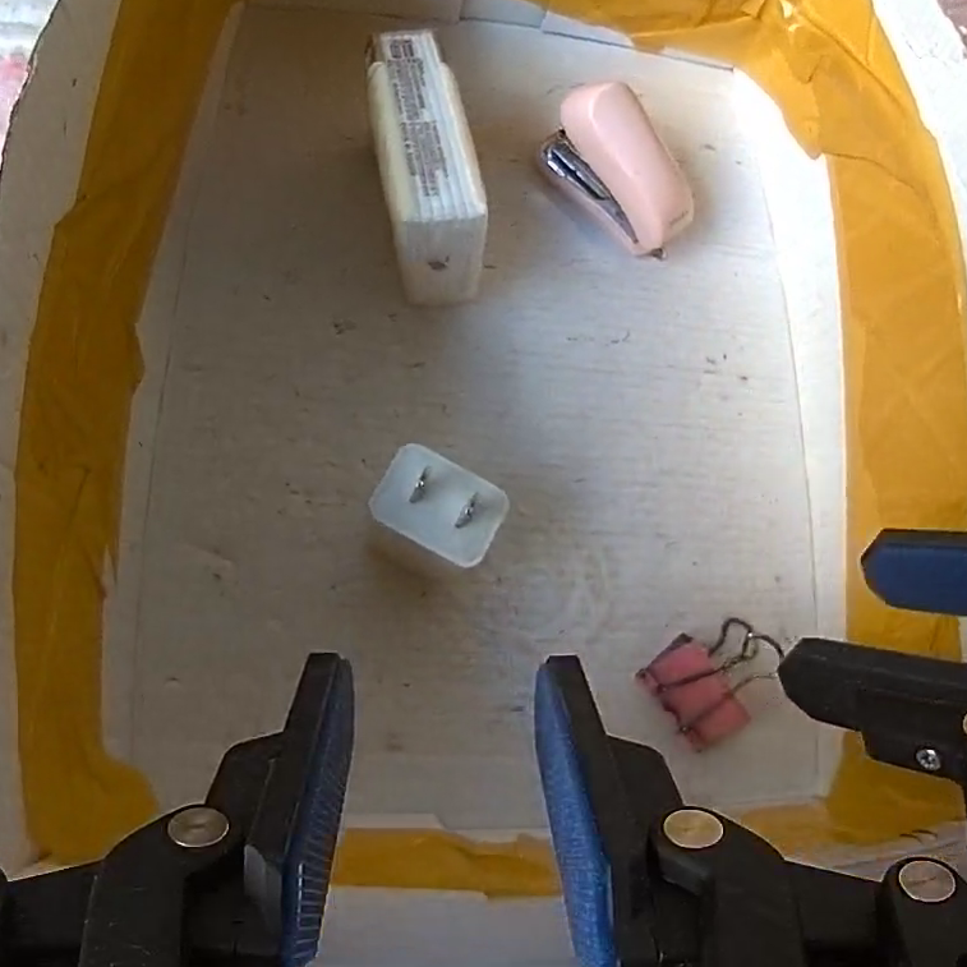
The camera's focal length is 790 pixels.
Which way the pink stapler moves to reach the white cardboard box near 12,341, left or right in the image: left.
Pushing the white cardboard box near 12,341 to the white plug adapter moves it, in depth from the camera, farther
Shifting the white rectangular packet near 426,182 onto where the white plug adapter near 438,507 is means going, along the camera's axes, 0.3 cm to the right, 8.7 cm down and 1.1 cm back.
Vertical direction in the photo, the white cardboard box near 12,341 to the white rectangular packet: up.
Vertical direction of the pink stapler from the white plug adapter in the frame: up
